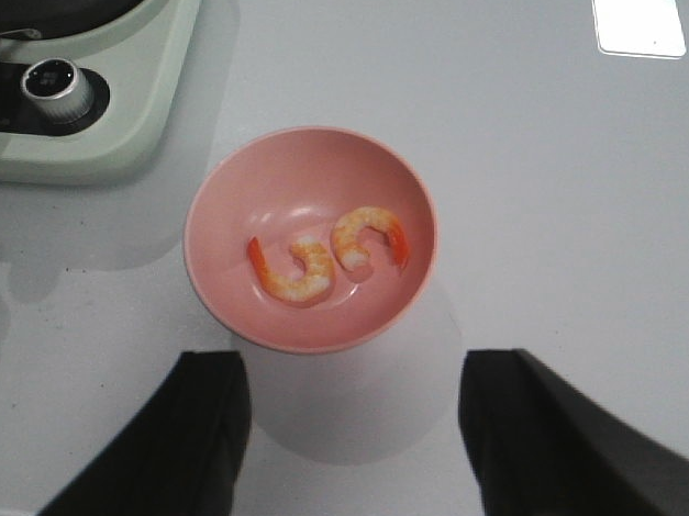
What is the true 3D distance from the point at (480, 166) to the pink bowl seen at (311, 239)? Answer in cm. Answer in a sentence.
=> A string stretched from the point at (480, 166) to the pink bowl seen at (311, 239) would measure 12.9 cm.
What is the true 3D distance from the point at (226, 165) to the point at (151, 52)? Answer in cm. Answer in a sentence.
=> A string stretched from the point at (226, 165) to the point at (151, 52) would measure 9.8 cm.
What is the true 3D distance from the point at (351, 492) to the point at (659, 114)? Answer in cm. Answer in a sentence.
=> A string stretched from the point at (351, 492) to the point at (659, 114) would measure 33.1 cm.
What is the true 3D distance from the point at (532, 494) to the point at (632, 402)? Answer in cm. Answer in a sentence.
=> A string stretched from the point at (532, 494) to the point at (632, 402) would measure 26.7 cm.
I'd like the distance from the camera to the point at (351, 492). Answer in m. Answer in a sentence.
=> The estimated depth of the point at (351, 492) from the camera is 0.288 m.
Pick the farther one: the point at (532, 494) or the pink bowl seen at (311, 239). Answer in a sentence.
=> Comparing how far the point at (532, 494) and the pink bowl seen at (311, 239) are from the camera, the farther is the pink bowl seen at (311, 239).
